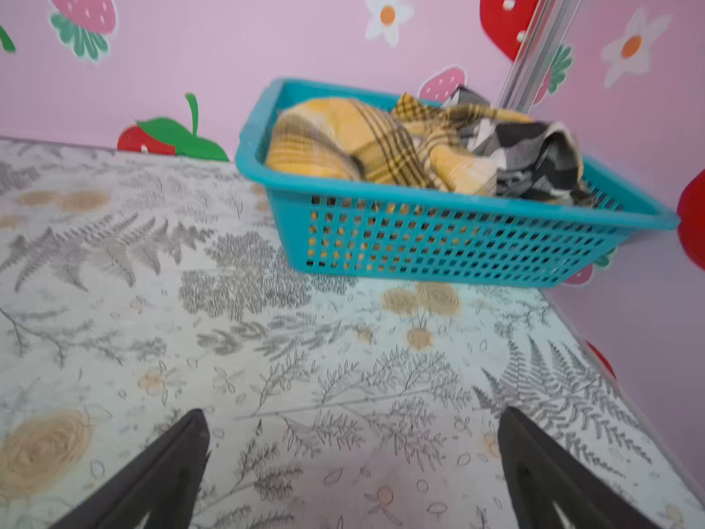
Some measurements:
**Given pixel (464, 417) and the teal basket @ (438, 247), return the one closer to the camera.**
pixel (464, 417)

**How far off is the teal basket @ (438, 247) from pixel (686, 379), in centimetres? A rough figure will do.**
about 23 centimetres

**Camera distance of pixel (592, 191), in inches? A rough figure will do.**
about 12 inches

